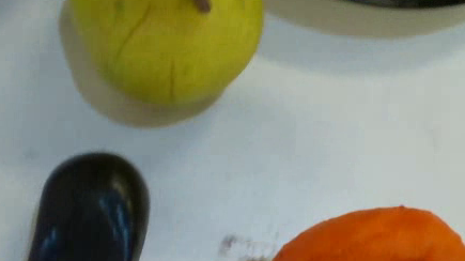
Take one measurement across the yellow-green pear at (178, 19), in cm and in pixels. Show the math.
Real span ≈ 7.2 cm
Opposite edges: (72, 19), (262, 19)
Span in pixels = 262 − 72 = 190 px
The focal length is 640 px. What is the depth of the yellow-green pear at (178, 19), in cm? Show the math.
Depth = focal length × real span ÷ span in pixels = 640 × 7.2 ÷ 190 = 24.3 cm
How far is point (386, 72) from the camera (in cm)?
30.6
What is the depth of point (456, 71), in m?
0.31
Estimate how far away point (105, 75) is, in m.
0.25
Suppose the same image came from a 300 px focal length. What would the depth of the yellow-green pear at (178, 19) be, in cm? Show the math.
Depth = focal length × real span ÷ span in pixels = 300 × 7.2 ÷ 190 = 11.4 cm
